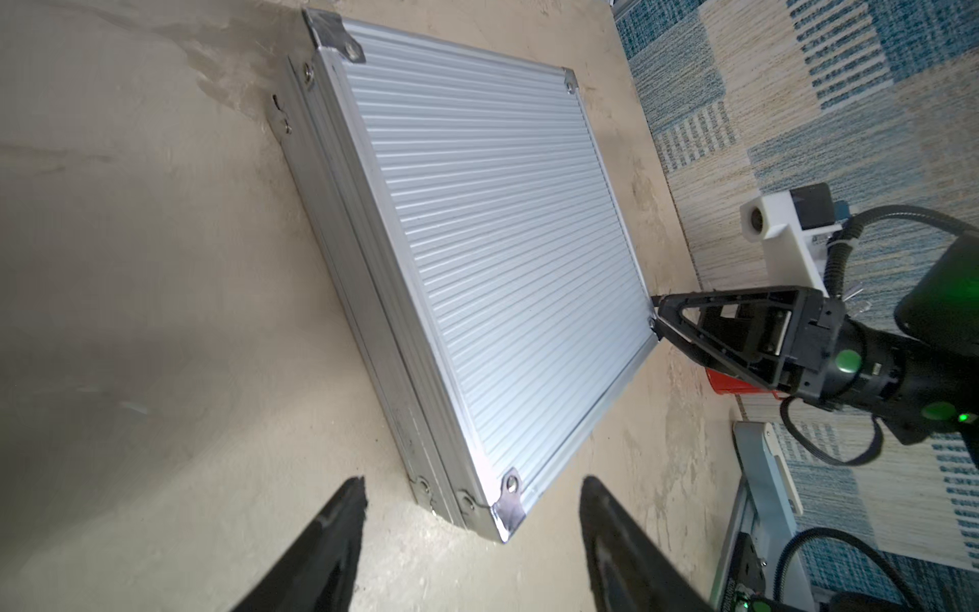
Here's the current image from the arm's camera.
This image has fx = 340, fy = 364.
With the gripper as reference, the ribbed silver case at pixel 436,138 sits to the left.
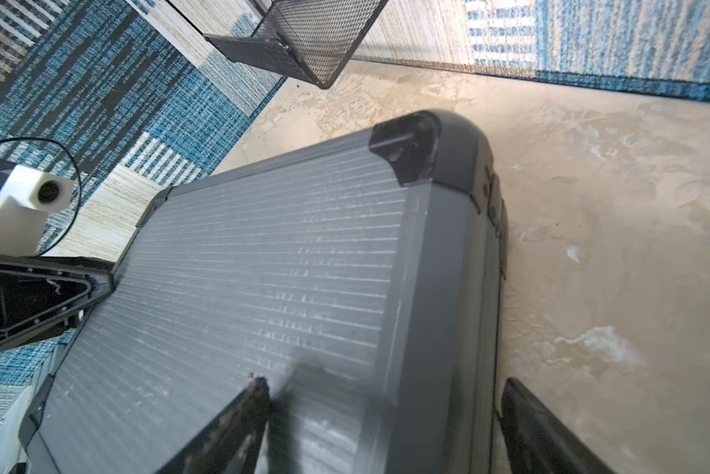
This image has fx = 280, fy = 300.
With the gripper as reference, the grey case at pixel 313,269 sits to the left.
